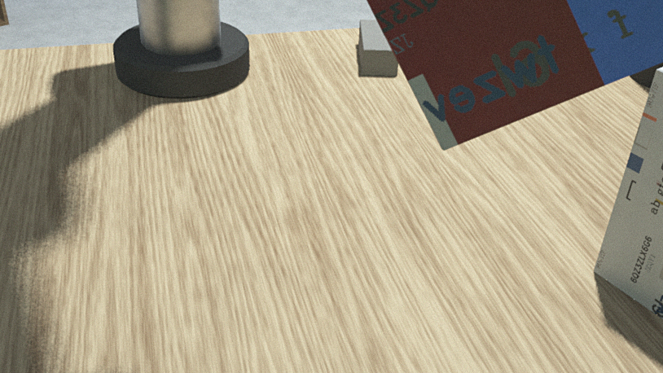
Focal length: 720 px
(1) What's the range from the camera to the spot at column 589, row 59? (in mm) Number only.
Solution: 235
(2) Which is more close to camera, the block located at column 375, row 50 or the spot at column 451, row 138?
Solution: spot at column 451, row 138
(3) What's the depth to the spot at column 616, row 225? (in mm) Number only.
Solution: 484
(4) Find the real distance, not the image one, between the block located at column 375, row 50 and the spot at column 229, row 12. (in mm) Number only.
Solution: 2035
(5) Next: depth of the spot at column 229, row 12 minus depth of the spot at column 660, row 296. (in mm) Number only.
Solution: 2213
(6) For the log: distance between the spot at column 451, row 138 and the spot at column 616, row 225? (in mm) Number only.
Solution: 269
(7) what's the real distance the spot at column 85, row 315 to the spot at column 55, row 23
(in mm) Number only.
Solution: 2321
(8) So which is further, the spot at column 85, row 315 or the spot at column 55, row 23?
Solution: spot at column 55, row 23
